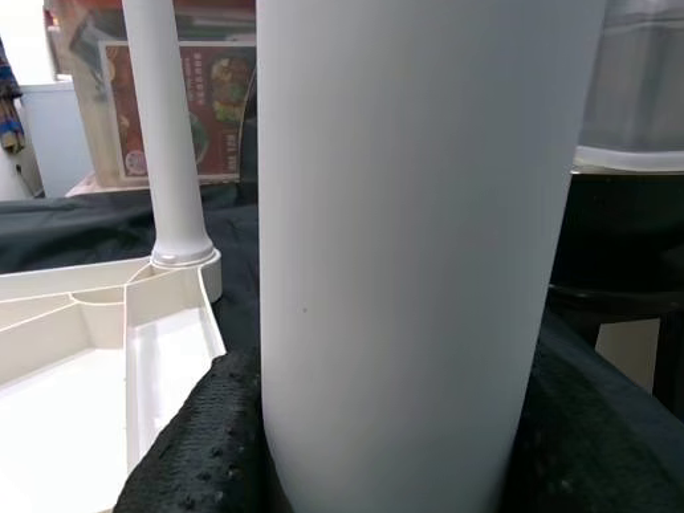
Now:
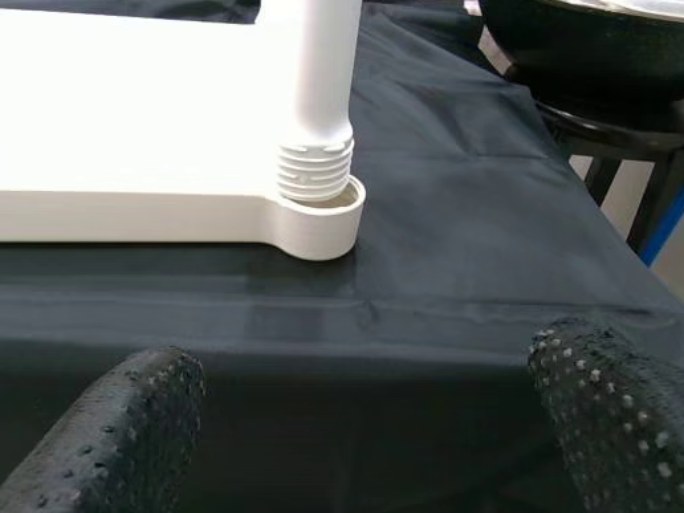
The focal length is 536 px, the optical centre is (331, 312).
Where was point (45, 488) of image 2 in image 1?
on the gripper
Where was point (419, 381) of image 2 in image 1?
out of view
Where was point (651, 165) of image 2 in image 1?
[655, 322]
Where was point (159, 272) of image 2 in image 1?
out of view
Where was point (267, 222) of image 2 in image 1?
out of view
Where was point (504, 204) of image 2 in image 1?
hidden
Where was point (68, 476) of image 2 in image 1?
on the gripper
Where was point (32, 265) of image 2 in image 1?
out of view
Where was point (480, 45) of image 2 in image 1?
hidden
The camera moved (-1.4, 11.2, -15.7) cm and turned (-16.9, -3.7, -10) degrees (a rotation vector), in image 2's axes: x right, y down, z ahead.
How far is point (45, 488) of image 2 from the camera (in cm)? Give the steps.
Match in image 1: it moves with the camera, so can't triangulate
Depth ≈ 6.0 cm
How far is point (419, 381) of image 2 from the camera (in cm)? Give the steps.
Match in image 1: out of view, so can't triangulate
Depth ≈ 29.7 cm
